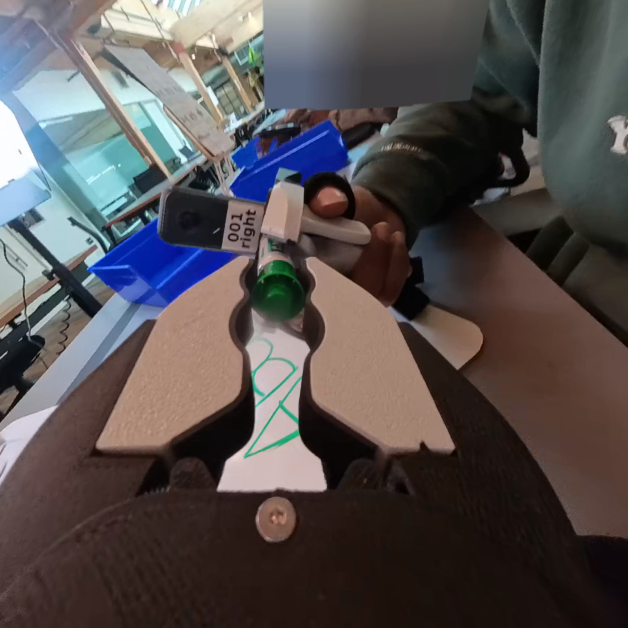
Operator: Is it the spot at pixel (8, 314) or the spot at pixel (282, 189) that's closer to the camera? Format: JSON
Robot: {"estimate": "spot at pixel (282, 189)"}
Operator: How far away from the viewer does the spot at pixel (431, 504) sit? (Unit: m) Format: JSON
Robot: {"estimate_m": 0.061}
Operator: How far into the scene is the spot at pixel (267, 253), counting from the camera? (Unit: m) Format: JSON
Robot: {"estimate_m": 0.135}
Operator: Estimate the camera's range to the spot at pixel (126, 229). (Unit: m) Format: JSON
Robot: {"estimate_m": 4.459}
Operator: Tell me: the spot at pixel (55, 353) or the spot at pixel (14, 187), which is nearer the camera? Format: JSON
Robot: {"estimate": "spot at pixel (14, 187)"}
Operator: how far away is the spot at pixel (267, 253) from the spot at pixel (8, 314)
(Unit: m) Format: JSON
Robot: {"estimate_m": 2.035}
